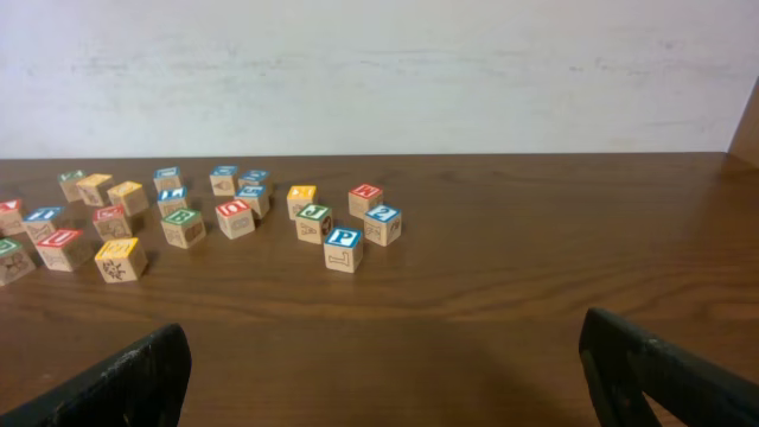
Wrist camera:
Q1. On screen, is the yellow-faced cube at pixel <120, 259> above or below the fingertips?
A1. above

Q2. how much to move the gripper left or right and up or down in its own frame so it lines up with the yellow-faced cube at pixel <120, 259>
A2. left by 23.7 cm / down by 11.5 cm

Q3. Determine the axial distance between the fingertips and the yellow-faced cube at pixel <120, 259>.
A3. 22.9 cm

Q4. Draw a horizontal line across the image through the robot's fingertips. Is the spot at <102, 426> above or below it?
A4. below

